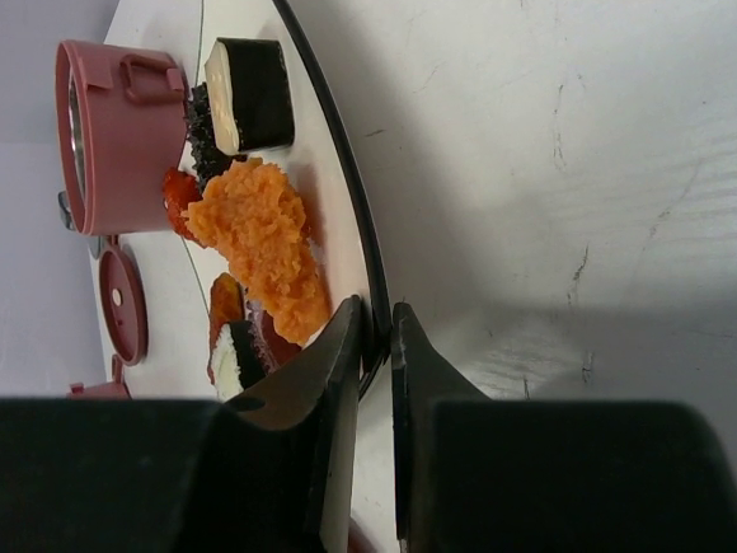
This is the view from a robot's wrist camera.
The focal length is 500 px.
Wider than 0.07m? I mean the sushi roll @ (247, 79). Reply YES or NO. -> NO.
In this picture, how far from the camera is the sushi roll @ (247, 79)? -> About 0.186m.
